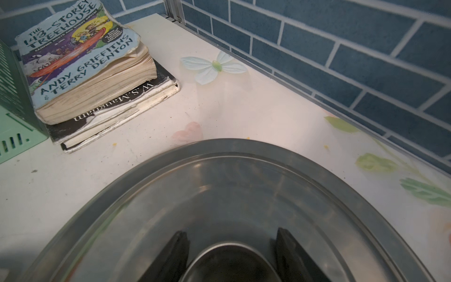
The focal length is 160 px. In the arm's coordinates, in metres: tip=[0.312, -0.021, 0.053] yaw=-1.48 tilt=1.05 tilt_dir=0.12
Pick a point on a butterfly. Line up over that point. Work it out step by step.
Butterfly: at (214, 66)
Spot straight below the gripper: (231, 243)
Error right in the picture ≈ -0.028 m
Error up in the picture ≈ 0.236 m
Picture right, in the arm's axes = (cos(yaw), sin(yaw)) = (cos(-1.48), sin(-1.48)) = (0.091, -0.996)
Picture up, in the arm's axes = (-sin(yaw), cos(yaw)) = (0.996, 0.091)
Move = error right × picture right + error up × picture up = -0.028 × (0.091, -0.996) + 0.236 × (0.996, 0.091) = (0.233, 0.049) m
Target = tip + move = (0.312, -0.021) + (0.233, 0.049) = (0.545, 0.028) m
Distance to move = √(0.233² + 0.049²) = 0.238 m
Lined up before moving (within 0.02 m)? 0.238 ≥ 0.02, so no
